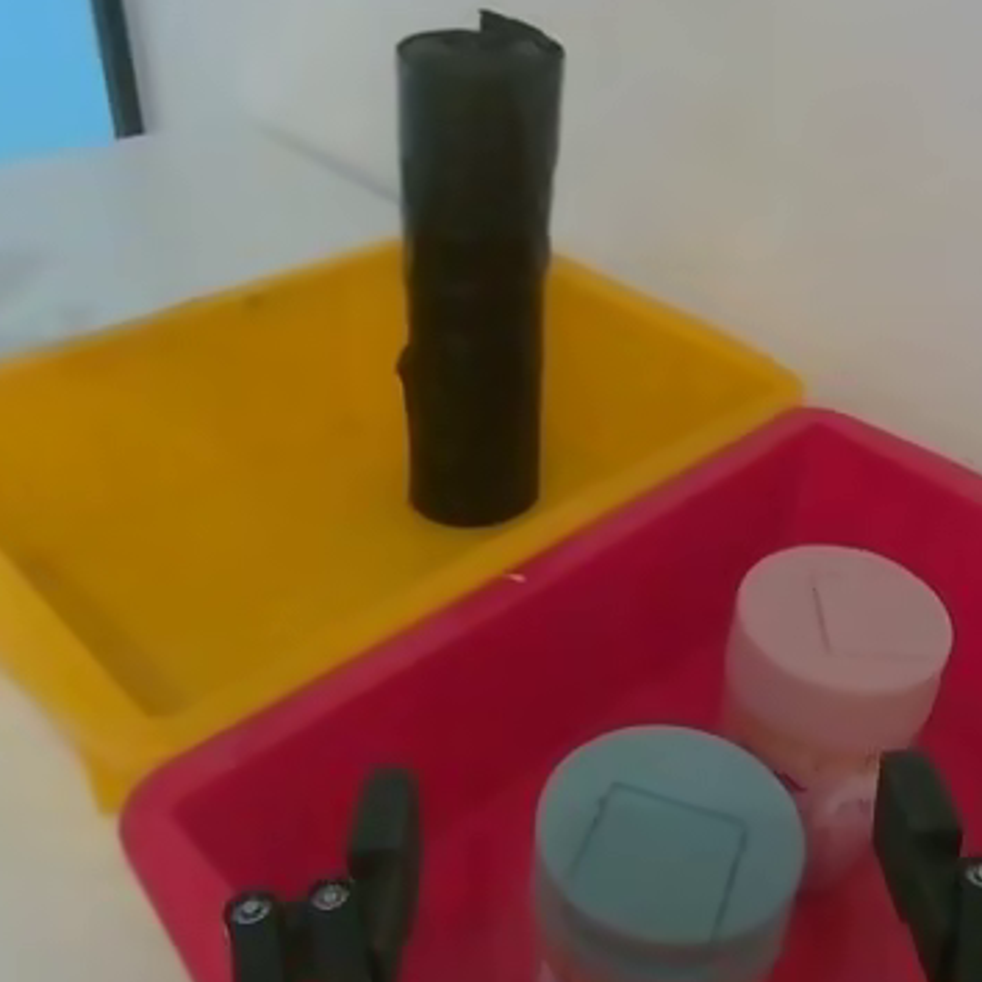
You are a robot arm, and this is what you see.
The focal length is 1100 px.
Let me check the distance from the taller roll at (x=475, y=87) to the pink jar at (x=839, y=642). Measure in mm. roughly 173mm
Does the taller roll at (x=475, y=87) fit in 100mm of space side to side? Yep
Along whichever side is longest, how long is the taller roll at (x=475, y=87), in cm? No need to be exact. It measures roughly 16cm.
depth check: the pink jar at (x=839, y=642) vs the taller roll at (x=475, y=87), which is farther That's the taller roll.
